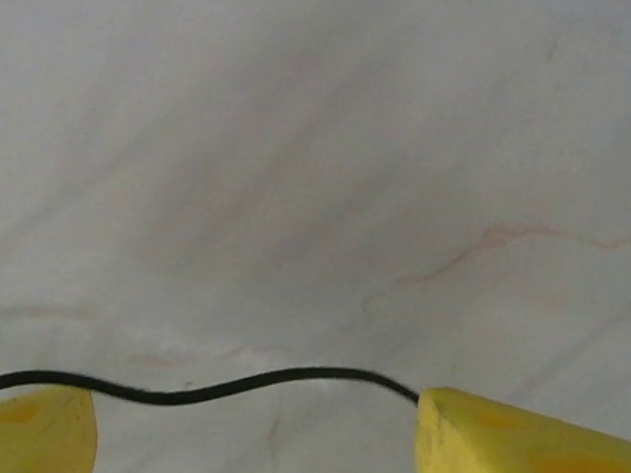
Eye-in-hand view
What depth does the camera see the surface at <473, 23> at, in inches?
roughly 4.3 inches

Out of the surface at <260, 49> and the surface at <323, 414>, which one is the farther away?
the surface at <323, 414>

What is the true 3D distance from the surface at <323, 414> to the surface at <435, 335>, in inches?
roughly 1.2 inches

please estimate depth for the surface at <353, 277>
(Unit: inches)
roughly 4.9 inches

